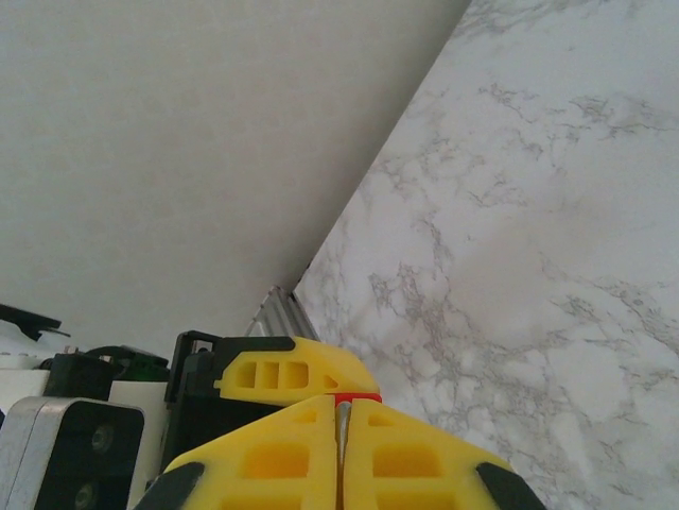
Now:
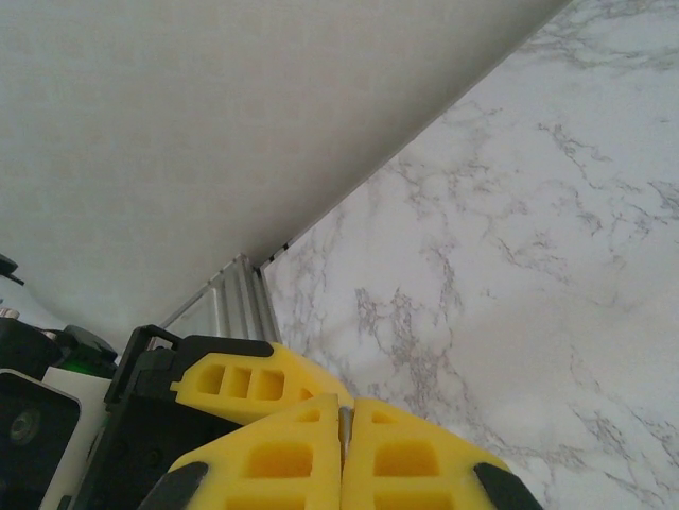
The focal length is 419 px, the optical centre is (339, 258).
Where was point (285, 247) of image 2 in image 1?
[308, 266]
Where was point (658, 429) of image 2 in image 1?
[615, 289]
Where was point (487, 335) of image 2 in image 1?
[475, 270]
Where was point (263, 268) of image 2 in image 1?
[294, 290]
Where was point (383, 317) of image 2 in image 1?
[394, 289]
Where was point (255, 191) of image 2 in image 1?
[269, 227]
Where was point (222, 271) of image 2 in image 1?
[262, 306]
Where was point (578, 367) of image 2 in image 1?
[548, 266]
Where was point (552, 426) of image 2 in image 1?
[538, 321]
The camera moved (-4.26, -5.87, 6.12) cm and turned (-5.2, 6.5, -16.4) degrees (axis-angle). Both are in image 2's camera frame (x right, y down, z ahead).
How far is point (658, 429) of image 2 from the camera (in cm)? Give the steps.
Same point in image 1: (615, 289)
Lens distortion: small
Corrected for the turn = (615, 289) rotated by (5.2, -6.5, 16.4) degrees = (537, 315)
Shift in x = 537 − 658 = -121 px
Pixels from centre = 537 − 339 = 198 px
Depth = (focal length × move right − pixels from centre × move ahead) / shift = (419 × (-4.26) − 198 × 6.12) / (-121) = (-1784.94 − 1211.76) / (-121) = -2996.7 / (-121) = 24.8 cm
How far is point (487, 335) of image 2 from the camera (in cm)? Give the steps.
Same point in image 1: (475, 270)
Lens distortion: small
Corrected for the turn = (475, 270) rotated by (5.2, -6.5, 16.4) degrees = (421, 263)
Shift in y = 263 − 335 = -72 px
Pixels from centre = 263 − 258 = 5 px
Depth = (focal length × move down − pixels from centre × move ahead) / shift = (419 × (-5.87) − 5 × 6.12) / (-72) = (-2459.53 − 30.6) / (-72) = -2490.13 / (-72) = 34.6 cm
